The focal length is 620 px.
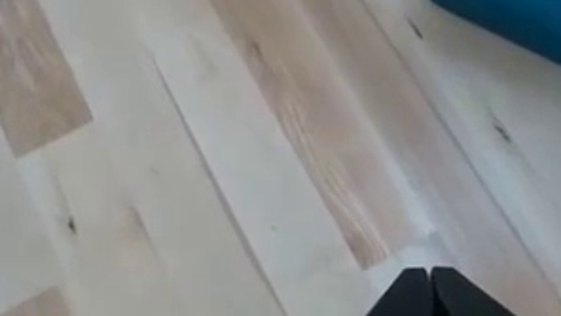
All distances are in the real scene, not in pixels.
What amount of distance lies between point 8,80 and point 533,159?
30.0 centimetres

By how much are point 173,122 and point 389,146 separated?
0.396 feet

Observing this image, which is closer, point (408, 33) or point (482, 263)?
point (482, 263)

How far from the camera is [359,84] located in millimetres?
343

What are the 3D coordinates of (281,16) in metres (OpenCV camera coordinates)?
(0.002, -0.083, 0.364)

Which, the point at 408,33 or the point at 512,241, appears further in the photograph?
the point at 408,33

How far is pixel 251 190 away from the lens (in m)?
0.332

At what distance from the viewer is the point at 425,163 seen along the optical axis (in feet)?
1.056

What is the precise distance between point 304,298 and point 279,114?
0.336ft

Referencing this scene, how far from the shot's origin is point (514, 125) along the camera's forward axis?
1.054ft

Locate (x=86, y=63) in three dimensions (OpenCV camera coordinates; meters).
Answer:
(-0.109, -0.054, 0.372)

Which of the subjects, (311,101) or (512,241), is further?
(311,101)

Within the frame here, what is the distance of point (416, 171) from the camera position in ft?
1.053

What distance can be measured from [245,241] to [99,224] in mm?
79

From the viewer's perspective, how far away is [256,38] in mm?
362

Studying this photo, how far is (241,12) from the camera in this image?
0.369 m

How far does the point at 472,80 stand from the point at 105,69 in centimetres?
21.0

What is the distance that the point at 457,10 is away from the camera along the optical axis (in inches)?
13.35

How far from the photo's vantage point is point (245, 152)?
0.339m

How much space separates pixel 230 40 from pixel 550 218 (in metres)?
0.205

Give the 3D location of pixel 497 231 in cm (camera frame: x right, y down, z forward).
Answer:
(11.3, 3.8, 30.4)
